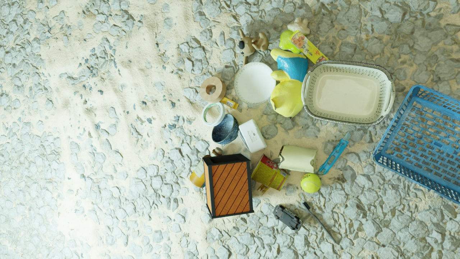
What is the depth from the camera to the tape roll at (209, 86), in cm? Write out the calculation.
Edge pixels: (212, 76), (212, 103)
Physical size parallel to the image plane ~ 9.7 cm
Apparent size = 103 - 76 = 27 px
Focal length ~ 330 px
Distance from the camera = focal length * physical size / apparent size = 330 * 9.7 / 27 = 118.6 cm
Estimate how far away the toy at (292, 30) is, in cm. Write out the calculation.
Edge pixels: (300, 17), (285, 50)
Physical size parallel to the image plane ~ 11.9 cm
Apparent size = sqrt((300 - 285)**2 + (50 - 17)**2) = 36 px
Distance from the camera = focal length * physical size / apparent size = 330 * 11.9 / 36 = 109.1 cm
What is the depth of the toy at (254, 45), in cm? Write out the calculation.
Edge pixels: (243, 32), (243, 65)
Physical size parallel to the image plane ~ 11.2 cm
Apparent size = 65 - 32 = 33 px
Distance from the camera = focal length * physical size / apparent size = 330 * 11.2 / 33 = 112.0 cm
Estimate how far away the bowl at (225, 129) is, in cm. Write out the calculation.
Edge pixels: (236, 118), (214, 142)
Physical size parallel to the image plane ~ 11.1 cm
Apparent size = sqrt((236 - 214)**2 + (142 - 118)**2) = 33 px
Distance from the camera = focal length * physical size / apparent size = 330 * 11.1 / 33 = 111.0 cm
